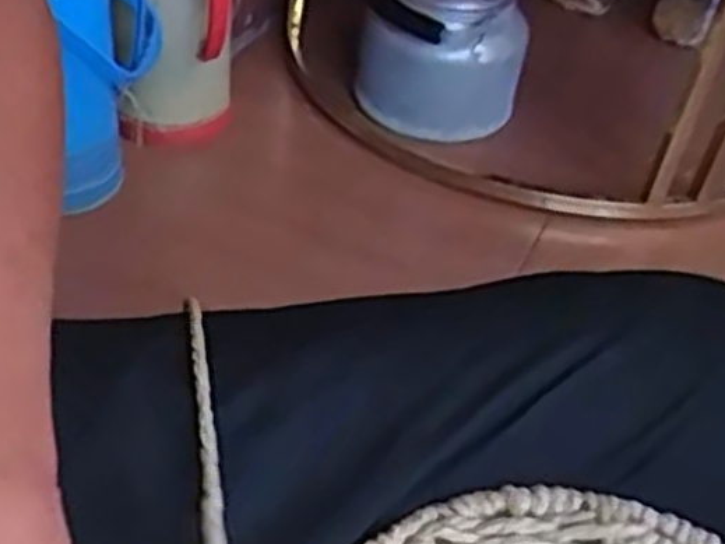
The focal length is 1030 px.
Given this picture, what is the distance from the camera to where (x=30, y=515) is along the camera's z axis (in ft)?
0.657

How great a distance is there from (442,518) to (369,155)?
1.009m

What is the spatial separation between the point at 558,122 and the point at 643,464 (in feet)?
4.067

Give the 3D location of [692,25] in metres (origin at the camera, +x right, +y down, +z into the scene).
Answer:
(0.501, -0.377, 1.643)

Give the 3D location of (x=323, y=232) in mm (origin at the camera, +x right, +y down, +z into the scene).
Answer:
(-49, -49, 1277)

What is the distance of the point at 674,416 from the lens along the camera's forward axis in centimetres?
34.0

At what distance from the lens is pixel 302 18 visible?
4.772ft

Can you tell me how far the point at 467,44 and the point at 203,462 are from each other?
103.3cm

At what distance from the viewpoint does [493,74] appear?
51.37 inches

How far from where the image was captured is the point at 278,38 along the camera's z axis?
56.65 inches

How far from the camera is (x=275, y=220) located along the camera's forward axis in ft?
4.044

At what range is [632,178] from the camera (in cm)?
132.6

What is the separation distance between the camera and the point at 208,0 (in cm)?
114.8

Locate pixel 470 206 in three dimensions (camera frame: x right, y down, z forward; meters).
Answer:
(0.128, -0.079, 1.265)

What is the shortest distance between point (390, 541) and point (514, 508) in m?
0.042

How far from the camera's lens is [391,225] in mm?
1271
